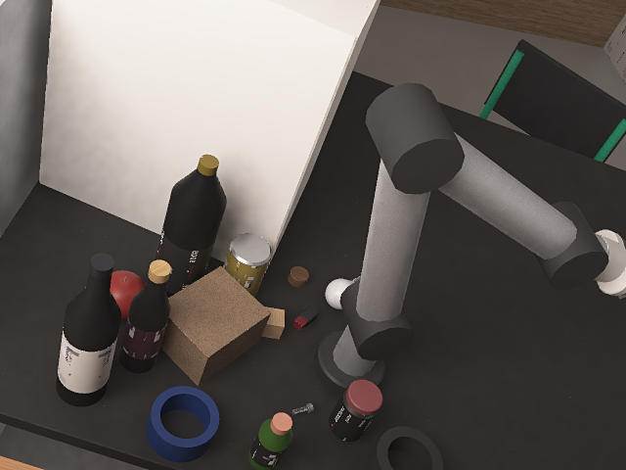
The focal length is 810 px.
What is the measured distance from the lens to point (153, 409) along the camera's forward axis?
1203mm

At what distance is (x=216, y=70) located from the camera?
1226 mm

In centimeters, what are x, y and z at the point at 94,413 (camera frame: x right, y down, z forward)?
(-33.1, 27.1, 122.4)

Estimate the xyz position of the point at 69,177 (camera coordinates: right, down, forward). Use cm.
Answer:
(-44.1, -10.4, 146.6)

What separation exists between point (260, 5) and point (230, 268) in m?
0.468

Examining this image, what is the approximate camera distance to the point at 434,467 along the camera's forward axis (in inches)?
50.39

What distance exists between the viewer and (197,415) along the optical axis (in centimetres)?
126.9

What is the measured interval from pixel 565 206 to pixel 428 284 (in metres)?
0.426

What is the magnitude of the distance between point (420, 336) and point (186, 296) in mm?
466

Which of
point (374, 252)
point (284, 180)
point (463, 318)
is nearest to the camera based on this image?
point (374, 252)

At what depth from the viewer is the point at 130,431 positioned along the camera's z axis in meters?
1.222

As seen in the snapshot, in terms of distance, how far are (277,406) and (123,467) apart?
0.936 metres

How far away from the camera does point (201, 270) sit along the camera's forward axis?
1.346 meters

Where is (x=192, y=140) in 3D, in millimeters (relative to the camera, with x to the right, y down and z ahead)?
(-199, -155, 1329)

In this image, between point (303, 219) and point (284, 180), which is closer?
point (284, 180)

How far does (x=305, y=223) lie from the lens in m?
1.632

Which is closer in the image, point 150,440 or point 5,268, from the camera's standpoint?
point 150,440

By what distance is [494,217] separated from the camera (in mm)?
1108

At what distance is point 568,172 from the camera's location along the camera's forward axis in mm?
2031

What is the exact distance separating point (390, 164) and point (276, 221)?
46.7 cm

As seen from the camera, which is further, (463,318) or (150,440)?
(463,318)

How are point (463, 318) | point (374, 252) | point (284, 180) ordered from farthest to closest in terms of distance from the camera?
point (463, 318)
point (284, 180)
point (374, 252)

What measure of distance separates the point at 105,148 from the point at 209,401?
18.82 inches
